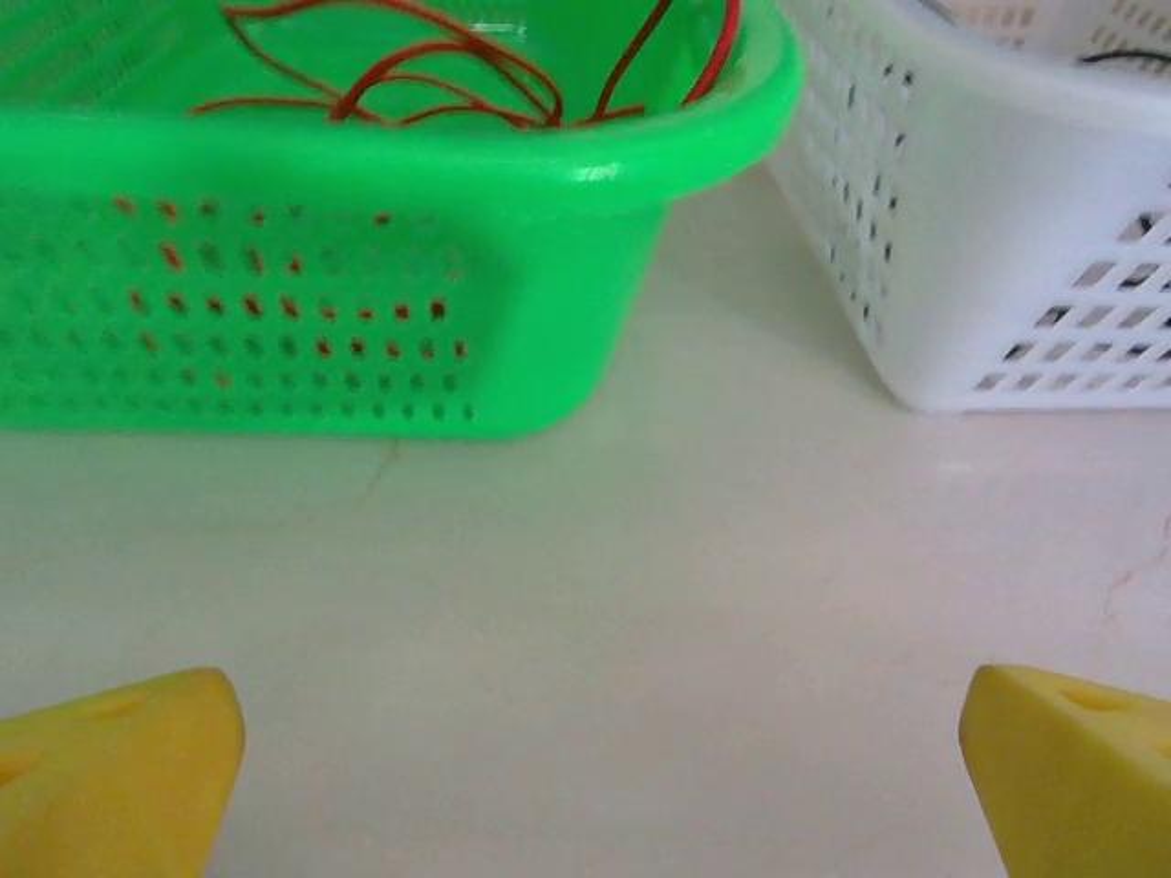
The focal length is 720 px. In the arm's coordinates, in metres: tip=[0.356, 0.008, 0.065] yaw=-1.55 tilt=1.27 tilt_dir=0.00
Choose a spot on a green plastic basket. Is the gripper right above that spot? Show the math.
Green plastic basket: at (258, 269)
Where the gripper would land: (579, 839)
Gap right in the picture ≈ -0.063 m
Gap up in the picture ≈ 0.072 m
Picture right, in the arm's axes = (cos(yaw), sin(yaw)) = (cos(-1.55), sin(-1.55)) = (0.021, -1.000)
Picture up, in the arm's axes = (-sin(yaw), cos(yaw)) = (1.000, 0.021)
Move = gap right × picture right + gap up × picture up = -0.063 × (0.021, -1.000) + 0.072 × (1.000, 0.021) = (0.071, 0.065) m
Goal = tip + move = (0.356, 0.008) + (0.071, 0.065) = (0.427, 0.073) m
Length of the move = √(0.071² + 0.065²) = 0.096 m
Lined up (within 0.02 m)? 0.096 ≥ 0.02, so no
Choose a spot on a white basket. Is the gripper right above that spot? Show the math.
White basket: at (974, 182)
Where the gripper would land: (579, 839)
Gap right in the picture ≈ 0.075 m
Gap up in the picture ≈ 0.094 m
Picture right, in the arm's axes = (cos(yaw), sin(yaw)) = (cos(-1.55), sin(-1.55)) = (0.021, -1.000)
Picture up, in the arm's axes = (-sin(yaw), cos(yaw)) = (1.000, 0.021)
Move = gap right × picture right + gap up × picture up = 0.075 × (0.021, -1.000) + 0.094 × (1.000, 0.021) = (0.096, -0.073) m
Goal = tip + move = (0.356, 0.008) + (0.096, -0.073) = (0.452, -0.065) m
Length of the move = √(0.096² + (-0.073)²) = 0.121 m
Lined up (within 0.02 m)? 0.121 ≥ 0.02, so no
